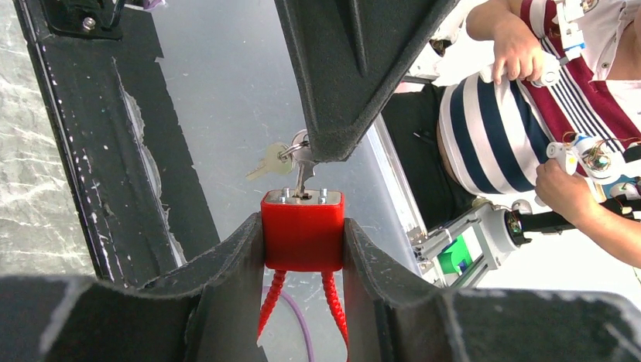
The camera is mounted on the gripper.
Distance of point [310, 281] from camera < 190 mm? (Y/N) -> N.
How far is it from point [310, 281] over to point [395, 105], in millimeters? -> That's roughly 645 mm.
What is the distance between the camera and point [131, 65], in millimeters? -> Roughly 393 mm.
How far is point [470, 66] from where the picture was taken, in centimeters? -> About 100.8 cm from the camera.
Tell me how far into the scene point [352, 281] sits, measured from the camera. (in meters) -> Its depth is about 0.098 m.
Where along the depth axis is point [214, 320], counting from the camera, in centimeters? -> Its depth is about 6.9 cm.
